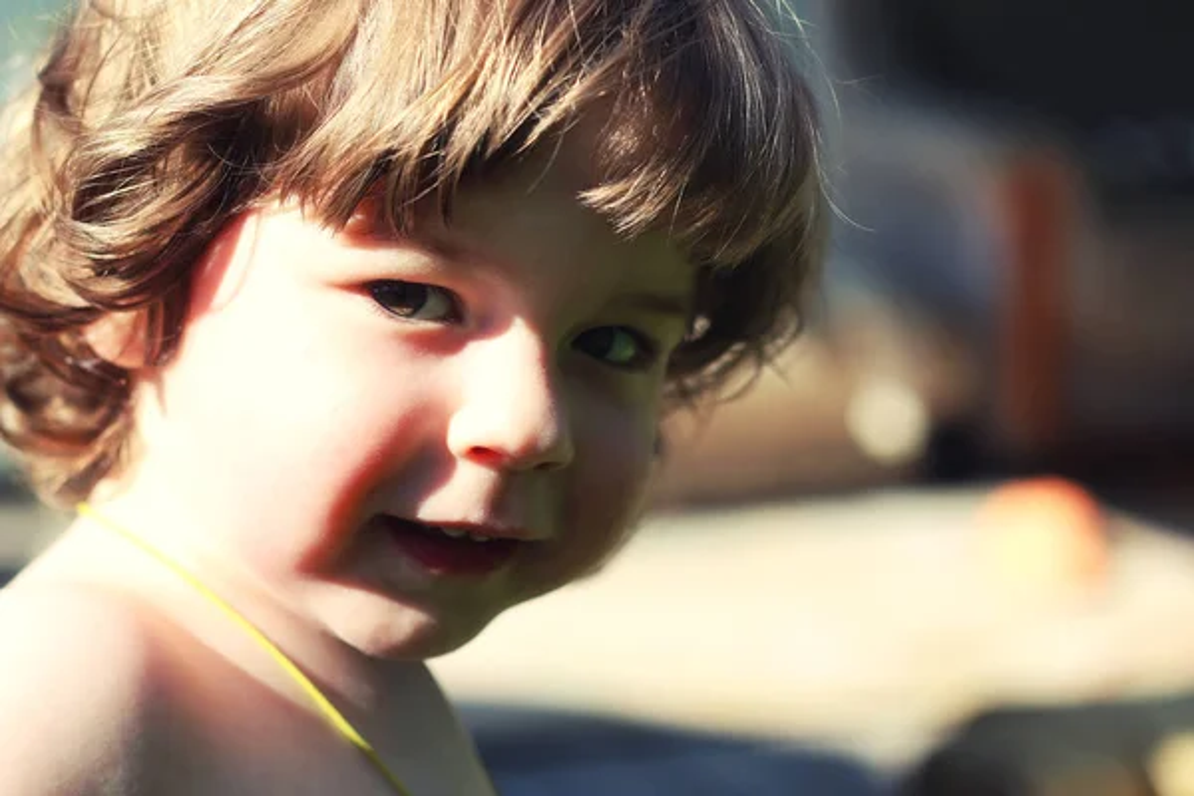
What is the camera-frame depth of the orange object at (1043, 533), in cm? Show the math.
Edges: (979, 532), (1107, 532)
Physical size parallel to the image plane ≈ 6.9 cm
Size in pixels = 1107 − 979 = 128 px
Focal length ≈ 4090 px
Depth = focal length × physical size ÷ size in pixels = 4090 × 6.9 ÷ 128 = 220.5 cm
